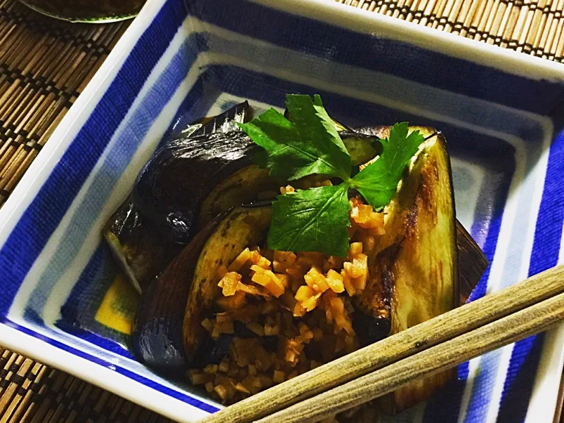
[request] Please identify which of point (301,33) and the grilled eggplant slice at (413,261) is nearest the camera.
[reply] The grilled eggplant slice at (413,261), it seems.
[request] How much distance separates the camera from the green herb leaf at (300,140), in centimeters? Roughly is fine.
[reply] It's roughly 28 cm from the lens.
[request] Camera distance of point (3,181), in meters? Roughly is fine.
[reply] 0.34 m or so.
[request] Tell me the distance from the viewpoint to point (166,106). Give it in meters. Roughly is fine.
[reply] It's roughly 0.33 m from the lens.
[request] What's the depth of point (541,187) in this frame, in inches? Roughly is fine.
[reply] That's 12 in.
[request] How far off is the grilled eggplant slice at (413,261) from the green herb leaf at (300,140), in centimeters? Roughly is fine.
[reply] ~4 cm
